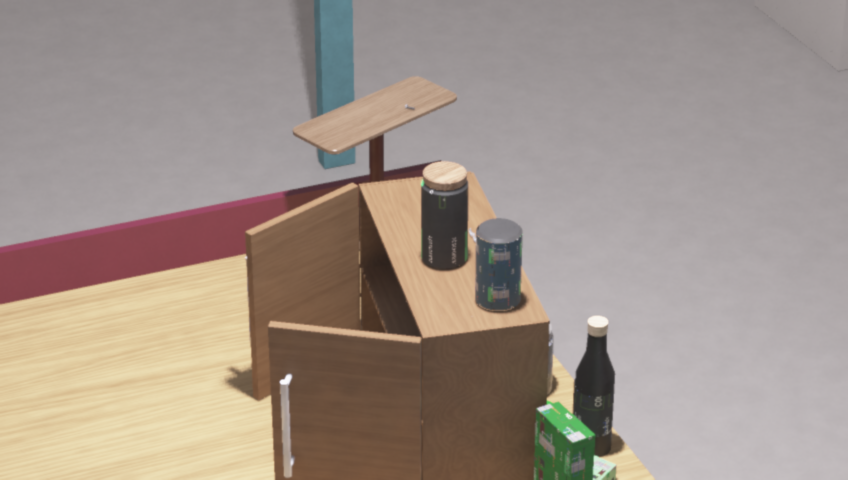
<question>I'm curious how wide the can at pixel (498,264) is. I need it in metres. Tell me briefly.</question>
<answer>That'd be about 0.07 m.</answer>
<question>Find the bigger object: the can at pixel (498,264) or the jar at pixel (444,215). Tell me briefly.</question>
<answer>The jar, by longest dimension.</answer>
<question>Is the width of the jar at pixel (444,215) above 0.13 m? Yes or no?</question>
<answer>no</answer>
<question>Distance of the can at pixel (498,264) relative to the jar at pixel (444,215)? I need it in metres. Tell me briefly.</question>
<answer>They're about 0.14 m apart.</answer>
